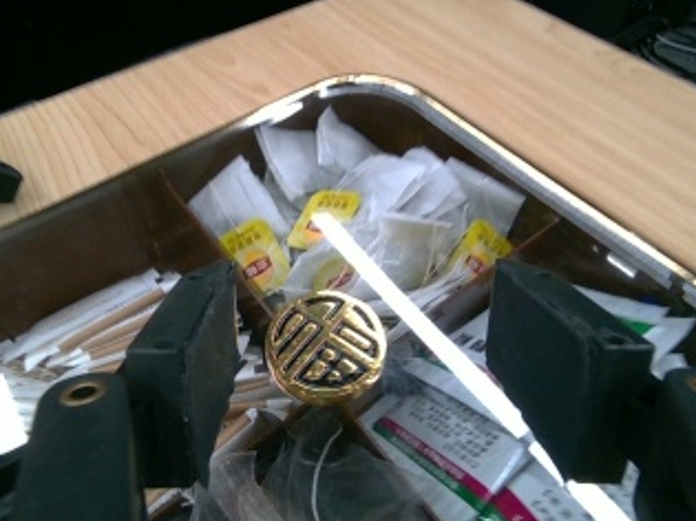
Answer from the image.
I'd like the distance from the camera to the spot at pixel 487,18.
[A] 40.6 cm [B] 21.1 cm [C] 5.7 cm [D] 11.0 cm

A

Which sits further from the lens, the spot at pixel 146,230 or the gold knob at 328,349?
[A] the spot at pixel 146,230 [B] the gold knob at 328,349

A

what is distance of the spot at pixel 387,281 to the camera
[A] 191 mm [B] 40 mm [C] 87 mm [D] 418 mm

A

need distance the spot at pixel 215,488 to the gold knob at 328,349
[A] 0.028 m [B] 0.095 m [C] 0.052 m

C

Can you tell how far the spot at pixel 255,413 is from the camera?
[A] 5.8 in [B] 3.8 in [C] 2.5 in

A

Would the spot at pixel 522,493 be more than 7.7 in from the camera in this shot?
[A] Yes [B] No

B

